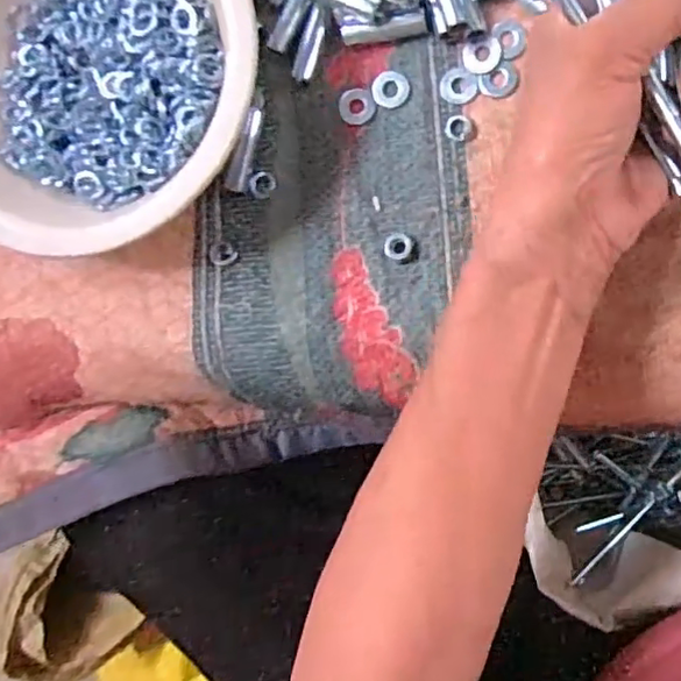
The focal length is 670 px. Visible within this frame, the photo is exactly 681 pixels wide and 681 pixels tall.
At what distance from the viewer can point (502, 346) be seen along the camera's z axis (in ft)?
0.805

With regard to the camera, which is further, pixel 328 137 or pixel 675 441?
pixel 675 441

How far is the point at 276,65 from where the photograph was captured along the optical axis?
33.9cm

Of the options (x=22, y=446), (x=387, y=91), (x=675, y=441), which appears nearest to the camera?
(x=387, y=91)

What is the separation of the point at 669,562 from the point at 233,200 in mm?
321

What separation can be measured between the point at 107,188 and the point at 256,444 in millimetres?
154

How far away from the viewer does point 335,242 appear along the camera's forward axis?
0.340m

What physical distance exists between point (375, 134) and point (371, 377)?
12.1cm

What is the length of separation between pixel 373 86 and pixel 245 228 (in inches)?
3.76

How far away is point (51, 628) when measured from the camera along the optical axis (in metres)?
0.690

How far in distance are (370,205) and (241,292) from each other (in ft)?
0.249

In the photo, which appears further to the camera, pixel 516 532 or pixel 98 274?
pixel 98 274

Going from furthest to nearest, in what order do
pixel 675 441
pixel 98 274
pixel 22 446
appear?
pixel 675 441
pixel 22 446
pixel 98 274

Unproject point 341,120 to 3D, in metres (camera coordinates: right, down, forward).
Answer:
(0.003, -0.111, 0.338)

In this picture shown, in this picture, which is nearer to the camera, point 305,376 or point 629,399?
point 629,399

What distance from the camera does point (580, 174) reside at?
0.219m

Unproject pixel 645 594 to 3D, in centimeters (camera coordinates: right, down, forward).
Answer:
(18.0, 14.9, 37.7)

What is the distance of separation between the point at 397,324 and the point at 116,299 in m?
0.139

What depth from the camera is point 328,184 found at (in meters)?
0.340

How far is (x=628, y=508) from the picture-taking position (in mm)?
436

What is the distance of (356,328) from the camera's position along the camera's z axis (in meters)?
0.331

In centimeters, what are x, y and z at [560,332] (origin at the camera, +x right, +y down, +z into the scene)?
(8.6, -0.4, 24.9)

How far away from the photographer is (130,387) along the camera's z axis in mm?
376
